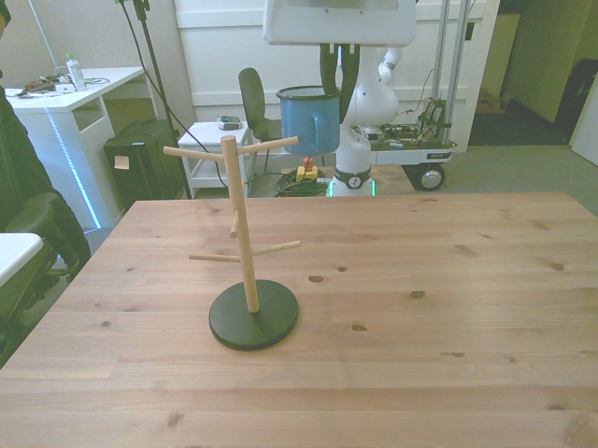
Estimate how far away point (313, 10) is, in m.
0.45
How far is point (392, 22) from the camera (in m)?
0.47
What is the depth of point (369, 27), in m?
0.47
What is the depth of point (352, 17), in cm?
46.1
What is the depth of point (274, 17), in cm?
44.6
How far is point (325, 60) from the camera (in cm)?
47.9
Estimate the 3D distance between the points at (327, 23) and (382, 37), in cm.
7.5
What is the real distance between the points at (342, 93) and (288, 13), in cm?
11.8
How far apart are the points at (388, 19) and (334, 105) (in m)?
0.12
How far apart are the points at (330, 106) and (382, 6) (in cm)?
13.7
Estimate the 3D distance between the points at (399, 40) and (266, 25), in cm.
17.3
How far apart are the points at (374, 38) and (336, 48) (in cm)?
4.9
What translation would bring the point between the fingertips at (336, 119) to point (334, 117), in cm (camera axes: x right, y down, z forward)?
-0.5, 0.1, -1.2
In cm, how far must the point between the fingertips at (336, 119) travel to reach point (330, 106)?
2.0
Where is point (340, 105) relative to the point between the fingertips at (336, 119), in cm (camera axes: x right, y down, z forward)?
0.3, -1.3, -1.6
